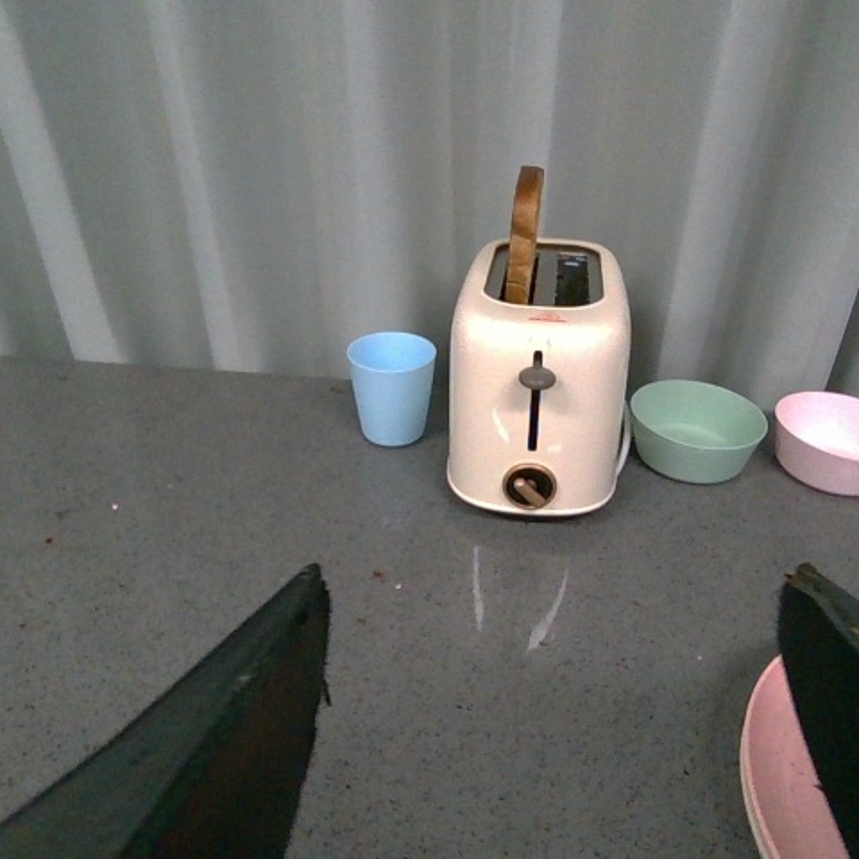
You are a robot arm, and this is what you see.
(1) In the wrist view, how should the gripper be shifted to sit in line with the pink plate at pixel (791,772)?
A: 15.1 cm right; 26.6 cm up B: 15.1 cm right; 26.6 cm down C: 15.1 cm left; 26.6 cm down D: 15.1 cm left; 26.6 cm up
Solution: B
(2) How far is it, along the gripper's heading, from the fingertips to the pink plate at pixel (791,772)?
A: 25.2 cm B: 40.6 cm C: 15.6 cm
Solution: C
